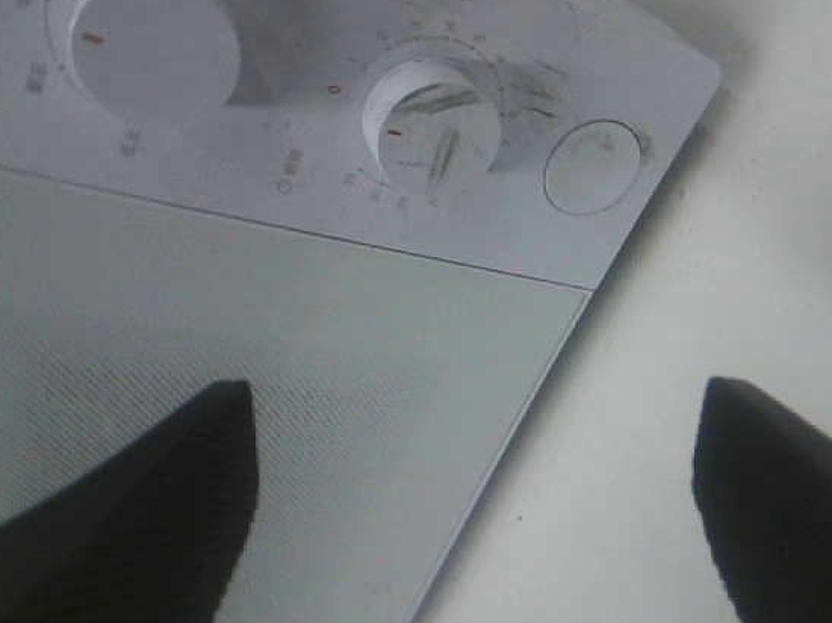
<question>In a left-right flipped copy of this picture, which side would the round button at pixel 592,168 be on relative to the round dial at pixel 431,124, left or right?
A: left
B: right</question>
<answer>A</answer>
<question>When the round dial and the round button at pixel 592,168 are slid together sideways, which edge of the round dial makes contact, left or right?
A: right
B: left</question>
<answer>A</answer>
